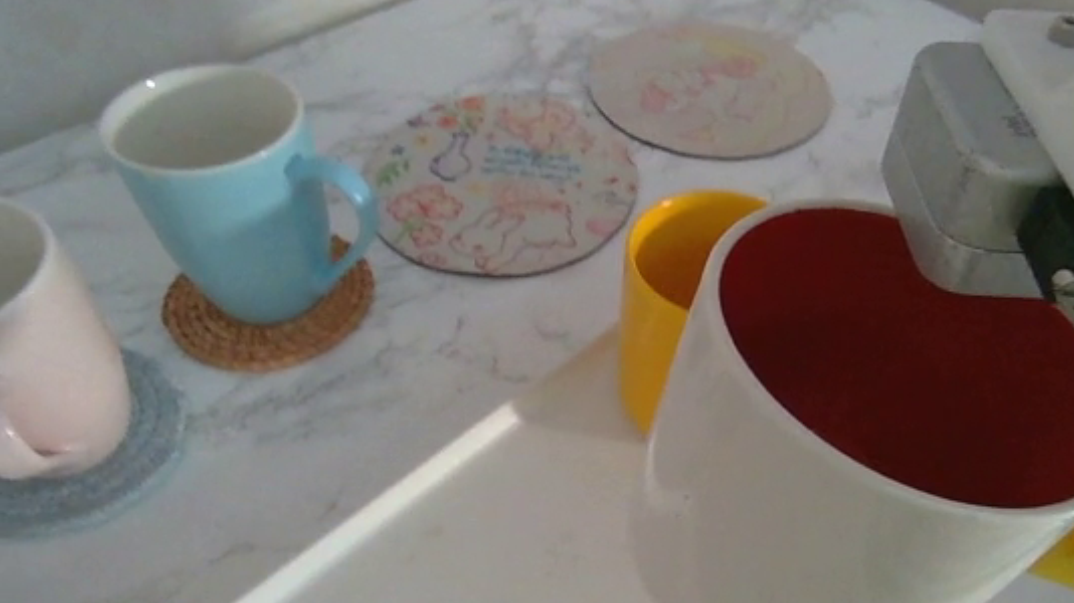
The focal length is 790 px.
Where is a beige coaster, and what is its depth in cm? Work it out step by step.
Location: (698, 89)
Edges: (590, 73), (829, 107)
Span in pixels = sqrt((829 - 590)^2 + (107 - 73)^2) = 241 px
Physical span ≈ 17.7 cm
Distance from the camera = focal length * physical span / span in pixels = 790 * 17.7 / 241 = 58.0 cm
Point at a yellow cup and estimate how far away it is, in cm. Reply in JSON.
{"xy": [670, 240], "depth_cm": 35.3}
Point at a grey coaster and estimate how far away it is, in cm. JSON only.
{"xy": [31, 507], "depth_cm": 34.0}
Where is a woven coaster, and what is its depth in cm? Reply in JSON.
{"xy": [206, 332], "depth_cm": 40.5}
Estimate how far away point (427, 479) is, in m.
0.36
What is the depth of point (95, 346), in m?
0.32
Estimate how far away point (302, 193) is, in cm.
35.6
